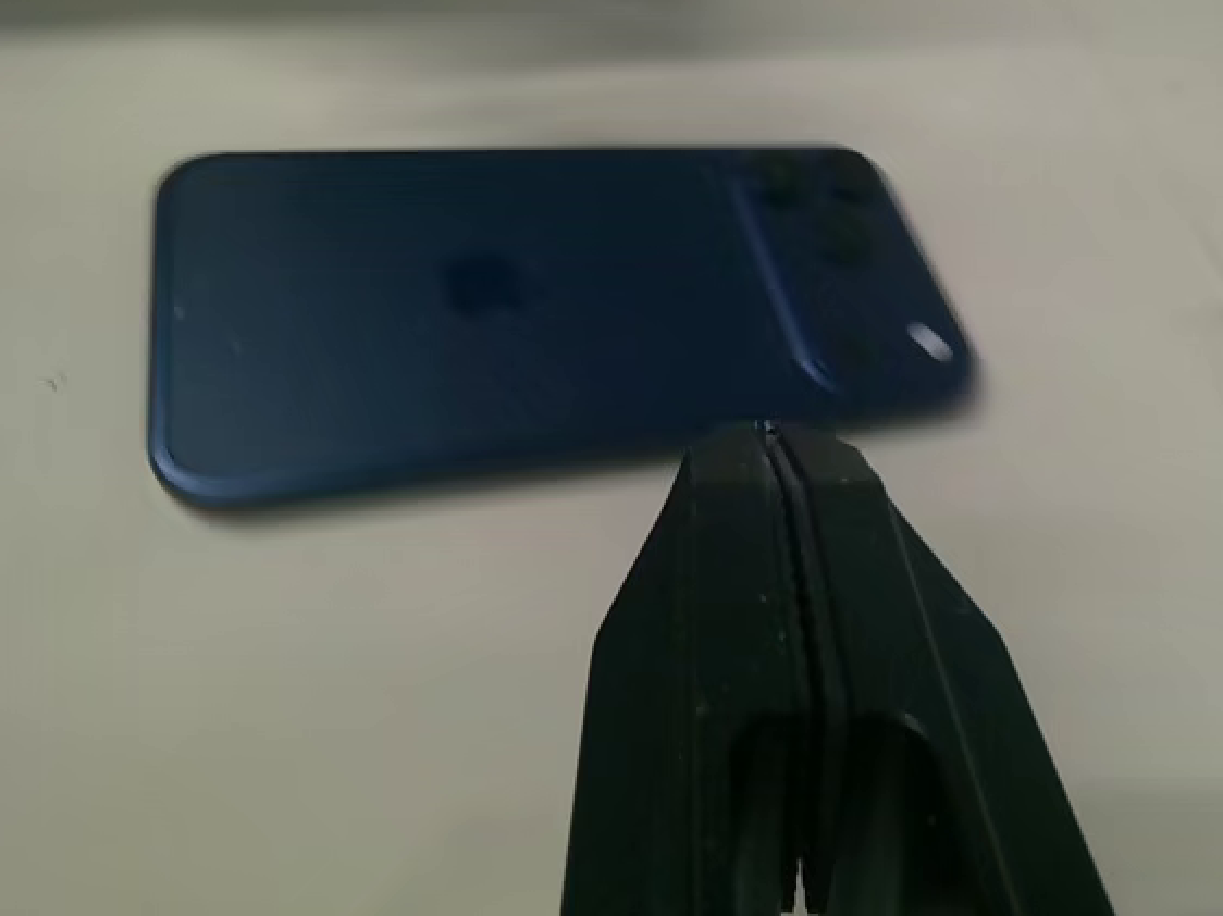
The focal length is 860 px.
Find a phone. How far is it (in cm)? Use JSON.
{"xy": [767, 305], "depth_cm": 19.4}
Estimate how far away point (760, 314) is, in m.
0.193
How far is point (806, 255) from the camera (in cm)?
20.5
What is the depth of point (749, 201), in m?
0.209
